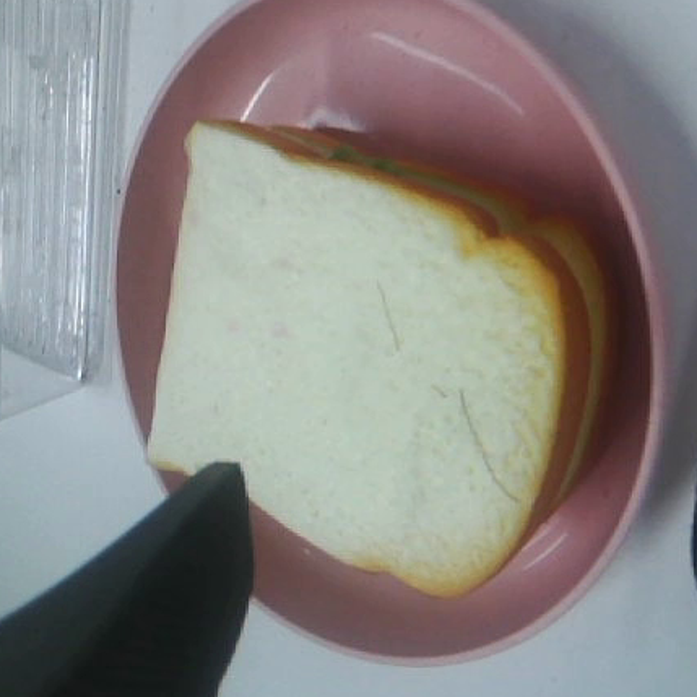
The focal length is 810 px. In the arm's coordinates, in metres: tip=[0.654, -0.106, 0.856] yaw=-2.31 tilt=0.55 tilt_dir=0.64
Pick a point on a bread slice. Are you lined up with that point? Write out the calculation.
Bread slice: pixel (376, 351)
Where the gripper would land: (652, 336)
Offset right in the picture ≈ -0.061 m
Offset up in the picture ≈ -0.006 m
Picture right, in the arm's axes = (cos(yaw), sin(yaw)) = (cos(-2.31), sin(-2.31)) = (-0.674, -0.739)
Picture up, in the arm's axes = (-sin(yaw), cos(yaw)) = (0.739, -0.674)
Move = offset right × picture right + offset up × picture up = -0.061 × (-0.674, -0.739) + (-0.006) × (0.739, -0.674) = (0.037, 0.049) m
New position = tip + move = (0.654, -0.106) + (0.037, 0.049) = (0.691, -0.057) m
Distance to move = √(0.037² + 0.049²) = 0.061 m
Lined up (within 0.02 m)? 0.061 ≥ 0.02, so no
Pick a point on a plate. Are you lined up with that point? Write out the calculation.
Plate: pixel (385, 56)
Where the gripper would land: (652, 336)
Offset right in the picture ≈ -0.092 m
Offset up in the picture ≈ 0.068 m
Picture right, in the arm's axes = (cos(yaw), sin(yaw)) = (cos(-2.31), sin(-2.31)) = (-0.674, -0.739)
Picture up, in the arm's axes = (-sin(yaw), cos(yaw)) = (0.739, -0.674)
Move = offset right × picture right + offset up × picture up = -0.092 × (-0.674, -0.739) + 0.068 × (0.739, -0.674) = (0.112, 0.022) m
New position = tip + move = (0.654, -0.106) + (0.112, 0.022) = (0.766, -0.084) m
Distance to move = √(0.112² + 0.022²) = 0.114 m
Lined up (within 0.02 m)? 0.114 ≥ 0.02, so no
